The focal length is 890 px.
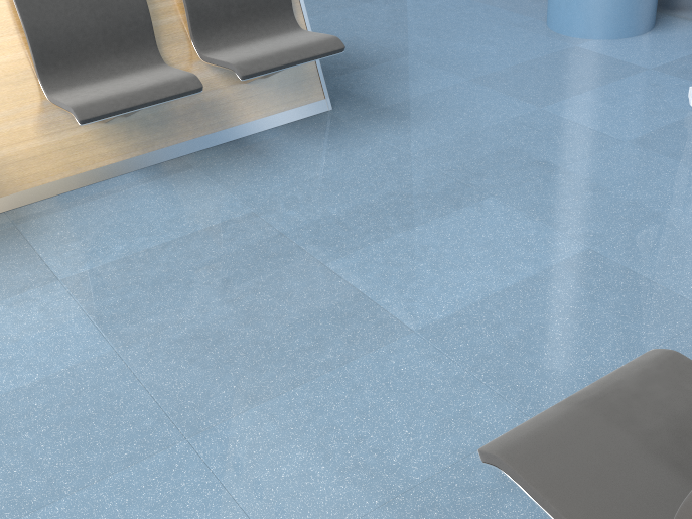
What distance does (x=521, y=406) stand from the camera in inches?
91.0

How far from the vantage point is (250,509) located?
2.07 m

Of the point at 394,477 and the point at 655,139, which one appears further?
the point at 655,139

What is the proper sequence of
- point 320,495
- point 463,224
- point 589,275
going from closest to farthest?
point 320,495
point 589,275
point 463,224

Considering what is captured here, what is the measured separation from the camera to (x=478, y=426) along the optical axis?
2.26 metres

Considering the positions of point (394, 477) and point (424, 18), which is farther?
point (424, 18)

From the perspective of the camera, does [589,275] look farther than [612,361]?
Yes

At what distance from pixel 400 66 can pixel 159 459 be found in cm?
289

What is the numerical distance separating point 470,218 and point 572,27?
2.10 meters

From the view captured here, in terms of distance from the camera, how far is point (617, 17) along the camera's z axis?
4683 millimetres

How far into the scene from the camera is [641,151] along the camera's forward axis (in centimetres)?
356

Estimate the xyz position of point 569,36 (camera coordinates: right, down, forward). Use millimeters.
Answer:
(1211, -1205, 4828)

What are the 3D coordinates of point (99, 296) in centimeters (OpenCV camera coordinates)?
(-80, 12, 290)

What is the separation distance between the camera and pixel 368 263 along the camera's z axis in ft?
9.74

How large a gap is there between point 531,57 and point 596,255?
1.95 metres

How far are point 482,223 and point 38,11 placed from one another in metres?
1.85

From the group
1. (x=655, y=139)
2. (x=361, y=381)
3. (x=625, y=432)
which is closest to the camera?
(x=625, y=432)

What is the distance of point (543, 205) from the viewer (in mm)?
3233

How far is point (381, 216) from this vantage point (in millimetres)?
3242

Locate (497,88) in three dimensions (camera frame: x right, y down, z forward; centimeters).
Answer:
(72, -82, 425)

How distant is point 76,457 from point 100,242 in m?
1.12

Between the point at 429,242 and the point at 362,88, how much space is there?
5.02ft

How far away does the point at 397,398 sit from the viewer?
93.4 inches
